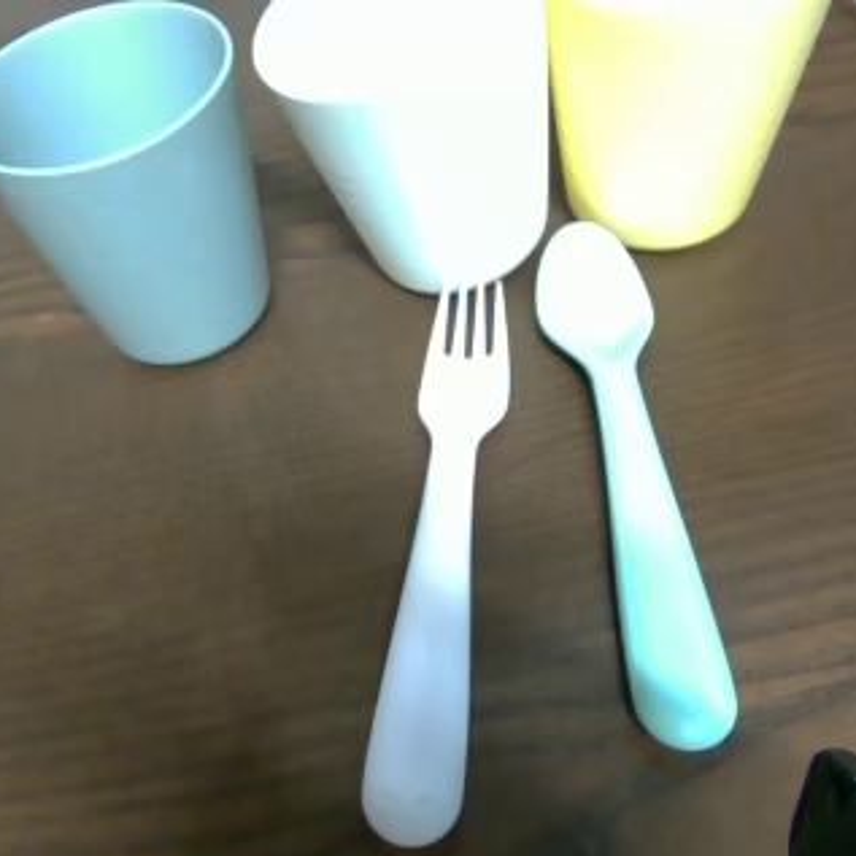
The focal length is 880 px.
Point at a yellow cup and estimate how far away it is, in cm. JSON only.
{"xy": [671, 68], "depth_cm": 21.7}
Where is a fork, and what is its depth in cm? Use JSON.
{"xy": [419, 738], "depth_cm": 19.2}
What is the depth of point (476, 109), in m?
0.218
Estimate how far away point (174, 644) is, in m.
0.225
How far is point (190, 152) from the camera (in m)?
0.223
